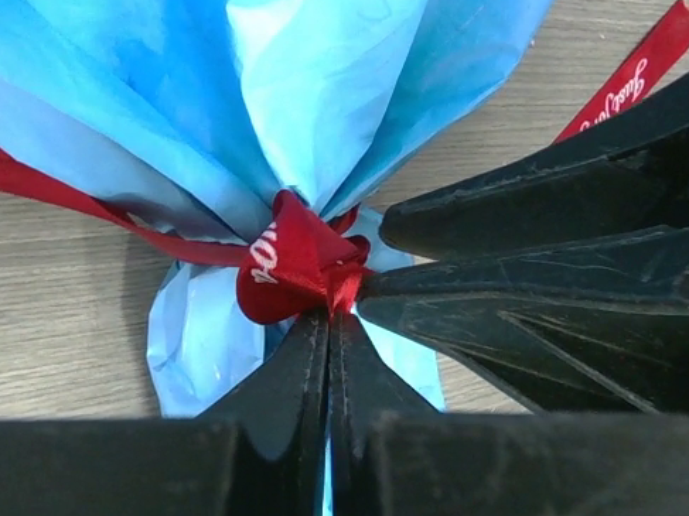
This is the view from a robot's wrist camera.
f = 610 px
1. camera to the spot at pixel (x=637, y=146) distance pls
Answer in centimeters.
~12.8 centimeters
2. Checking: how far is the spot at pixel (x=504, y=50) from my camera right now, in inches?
~6.5 inches
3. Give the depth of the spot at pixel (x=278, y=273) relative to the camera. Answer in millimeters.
~130 millimeters
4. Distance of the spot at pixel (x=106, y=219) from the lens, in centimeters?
~18.9 centimeters
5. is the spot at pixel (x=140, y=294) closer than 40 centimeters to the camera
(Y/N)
Y
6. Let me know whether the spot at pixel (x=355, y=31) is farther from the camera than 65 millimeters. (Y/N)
Y
